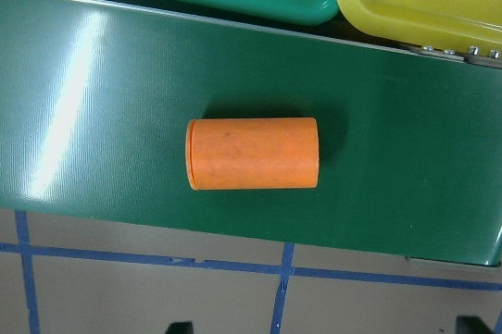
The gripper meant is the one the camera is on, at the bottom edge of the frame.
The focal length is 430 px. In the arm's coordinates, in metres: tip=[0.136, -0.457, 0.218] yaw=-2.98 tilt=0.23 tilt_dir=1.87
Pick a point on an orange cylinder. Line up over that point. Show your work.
Orange cylinder: pixel (231, 154)
Going straight down, the gripper lands at: (299, 182)
Error right in the image: about -0.043 m
Error up in the image: about 0.033 m
Image right, in the arm's axes = (cos(yaw), sin(yaw)) = (cos(-2.98), sin(-2.98)) = (-0.987, -0.161)
Image up, in the arm's axes = (-sin(yaw), cos(yaw)) = (0.161, -0.987)
Move = error right * image right + error up * image up = -0.043 * (-0.987, -0.161) + 0.033 * (0.161, -0.987) = (0.048, -0.026) m
New position = tip + move = (0.136, -0.457) + (0.048, -0.026) = (0.184, -0.483) m
Distance to move = sqrt(0.048^2 + (-0.026)^2) = 0.055 m
Lined up before the move (within 0.02 m)? 0.055 >= 0.02, so no
